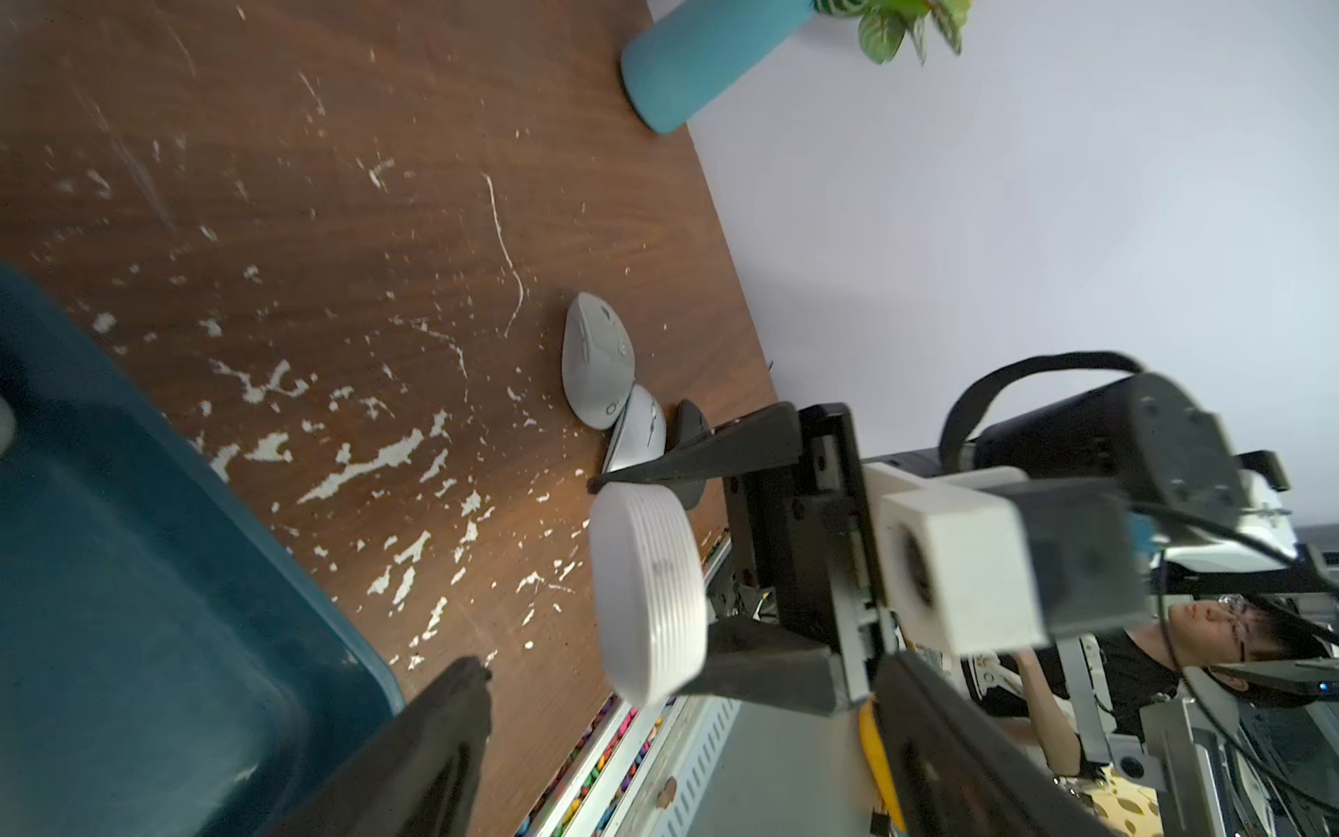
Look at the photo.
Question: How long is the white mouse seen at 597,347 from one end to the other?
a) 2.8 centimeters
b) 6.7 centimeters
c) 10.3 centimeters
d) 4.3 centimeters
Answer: c) 10.3 centimeters

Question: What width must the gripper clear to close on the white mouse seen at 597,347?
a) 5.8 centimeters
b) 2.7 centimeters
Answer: a) 5.8 centimeters

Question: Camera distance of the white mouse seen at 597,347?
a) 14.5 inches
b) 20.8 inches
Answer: a) 14.5 inches

